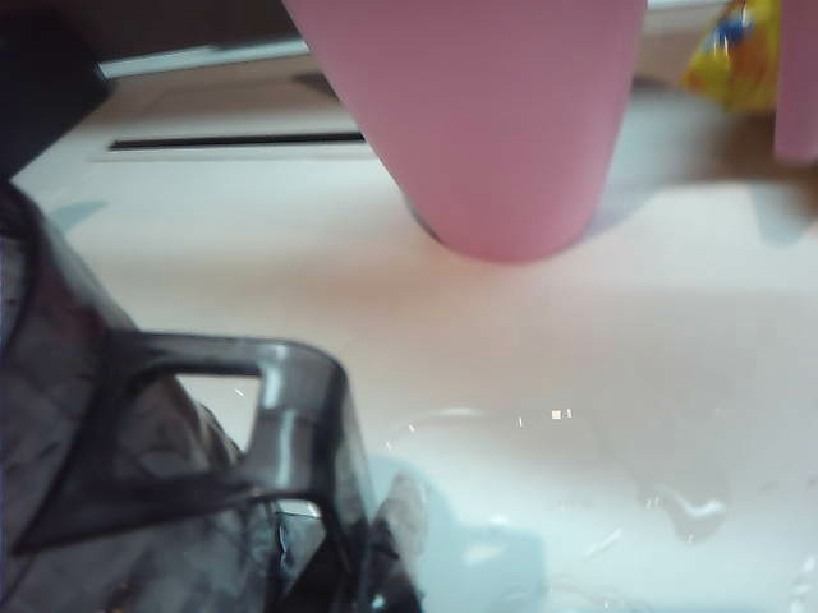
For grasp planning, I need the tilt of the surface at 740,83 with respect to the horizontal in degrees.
86°
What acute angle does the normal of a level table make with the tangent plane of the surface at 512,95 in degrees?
7°
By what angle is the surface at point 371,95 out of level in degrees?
84°
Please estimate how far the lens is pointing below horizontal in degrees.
44°
